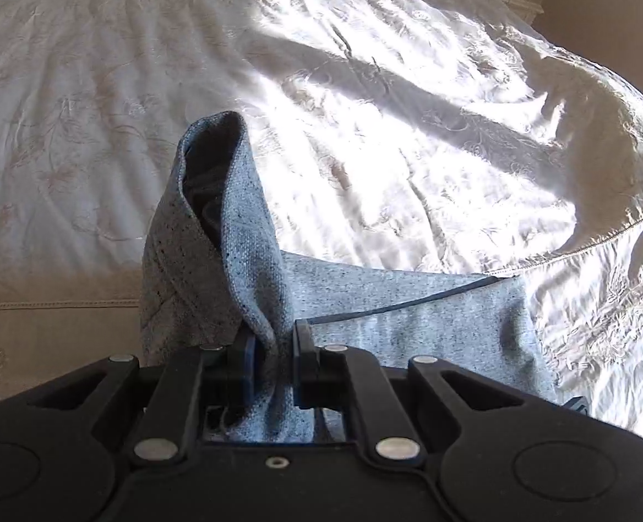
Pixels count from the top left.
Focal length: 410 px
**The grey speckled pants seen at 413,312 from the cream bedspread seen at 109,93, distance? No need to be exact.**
491 mm.

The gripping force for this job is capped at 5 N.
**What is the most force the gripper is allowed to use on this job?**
It may use at most 5 N.

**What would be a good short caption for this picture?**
Gripper holding grey fabric on a sunlit bed

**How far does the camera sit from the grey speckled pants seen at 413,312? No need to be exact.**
397 mm.

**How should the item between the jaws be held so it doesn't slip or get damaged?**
Firmly but gently, without yanking

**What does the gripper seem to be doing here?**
It seems to be picking up or folding a piece of grey clothing.

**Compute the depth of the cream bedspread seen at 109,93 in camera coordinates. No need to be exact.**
491 mm.

